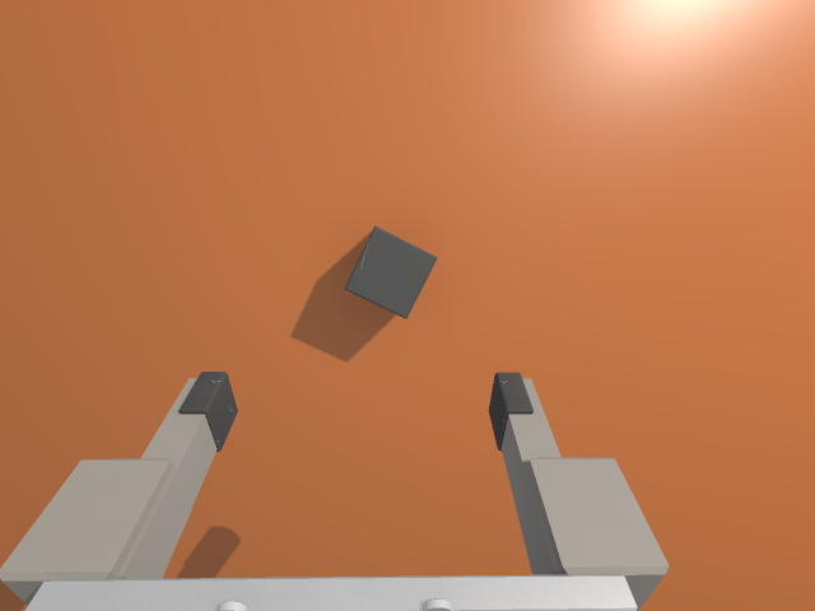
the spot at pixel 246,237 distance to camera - 236 mm
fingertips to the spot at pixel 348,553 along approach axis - 50 mm
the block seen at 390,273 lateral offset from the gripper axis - right 6 mm
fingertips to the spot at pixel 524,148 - 179 mm
